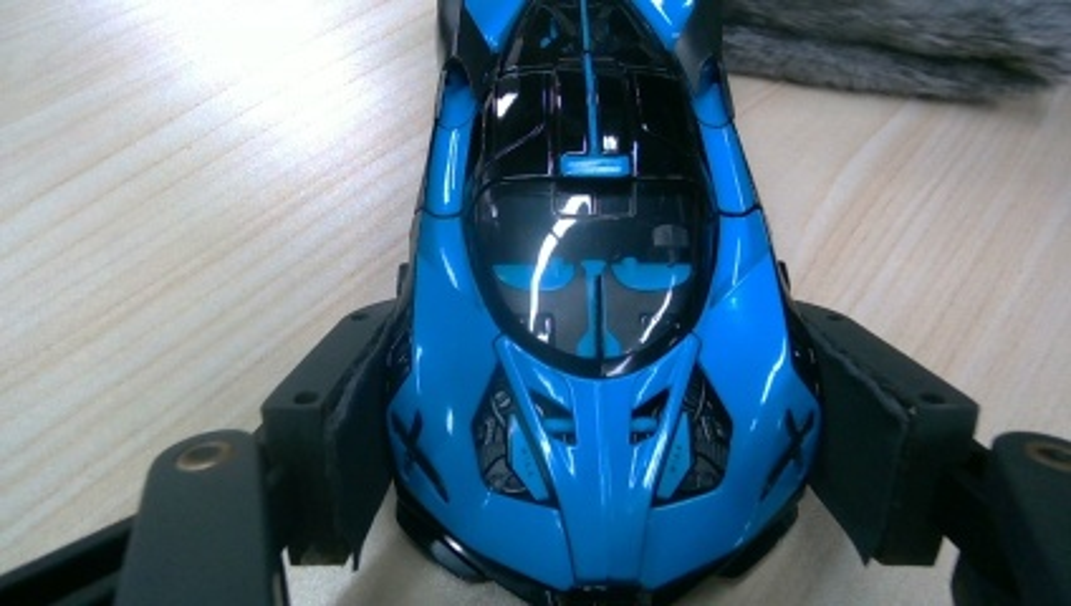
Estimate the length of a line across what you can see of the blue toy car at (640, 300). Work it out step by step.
True size ~ 5.8 cm
Endpoints: (400, 300), (789, 300)
Apparent size = 789 - 400 = 389 px
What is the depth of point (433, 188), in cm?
8.8
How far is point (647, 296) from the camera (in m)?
0.079
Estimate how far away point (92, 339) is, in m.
0.114
